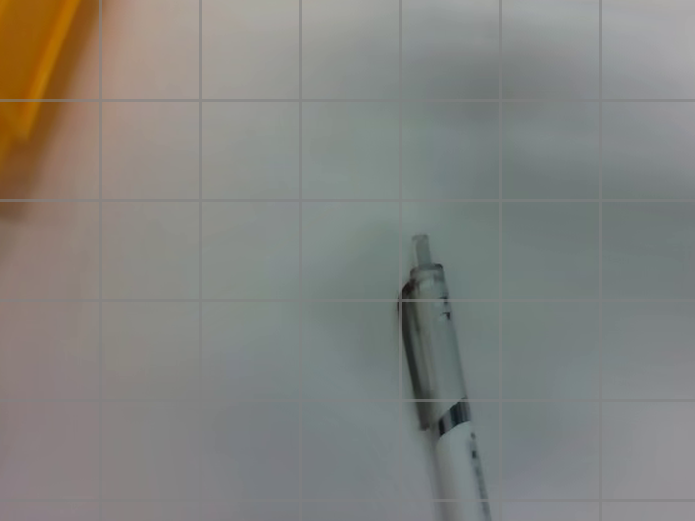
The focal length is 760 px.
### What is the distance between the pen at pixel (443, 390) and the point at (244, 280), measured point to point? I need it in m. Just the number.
0.07

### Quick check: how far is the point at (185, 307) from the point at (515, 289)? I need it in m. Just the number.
0.10

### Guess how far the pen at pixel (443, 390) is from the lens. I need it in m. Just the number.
0.22

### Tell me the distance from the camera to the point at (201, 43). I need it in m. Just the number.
0.28

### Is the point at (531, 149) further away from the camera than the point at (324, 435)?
Yes.

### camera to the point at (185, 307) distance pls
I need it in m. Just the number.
0.24

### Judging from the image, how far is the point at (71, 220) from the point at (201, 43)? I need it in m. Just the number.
0.08

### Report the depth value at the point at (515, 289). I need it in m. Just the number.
0.24

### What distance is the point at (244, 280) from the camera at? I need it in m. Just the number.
0.24

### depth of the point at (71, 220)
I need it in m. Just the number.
0.25

